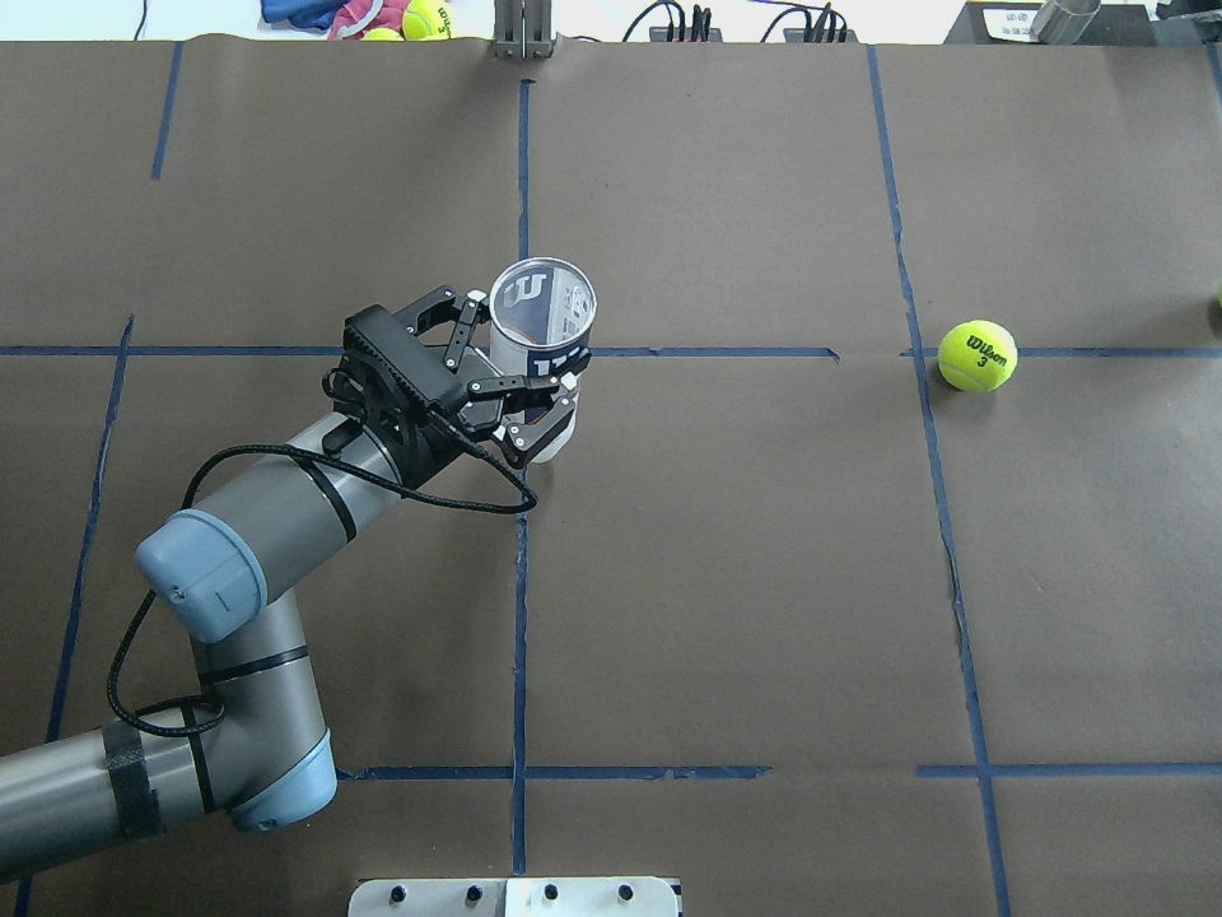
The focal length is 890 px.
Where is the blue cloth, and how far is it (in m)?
(318, 14), 1.173 m
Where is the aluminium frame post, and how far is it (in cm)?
(522, 28), 99.1 cm
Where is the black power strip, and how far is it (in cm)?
(662, 23), 114.5 cm
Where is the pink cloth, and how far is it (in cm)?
(348, 15), 116.6 cm
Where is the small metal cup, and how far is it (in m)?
(1054, 17), 1.076 m
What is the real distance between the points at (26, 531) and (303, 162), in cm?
47.3
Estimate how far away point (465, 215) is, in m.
0.954
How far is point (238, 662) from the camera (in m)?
0.598
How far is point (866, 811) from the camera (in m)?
0.748
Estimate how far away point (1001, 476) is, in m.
0.854
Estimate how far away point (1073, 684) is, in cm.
78.8
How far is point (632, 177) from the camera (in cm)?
97.7
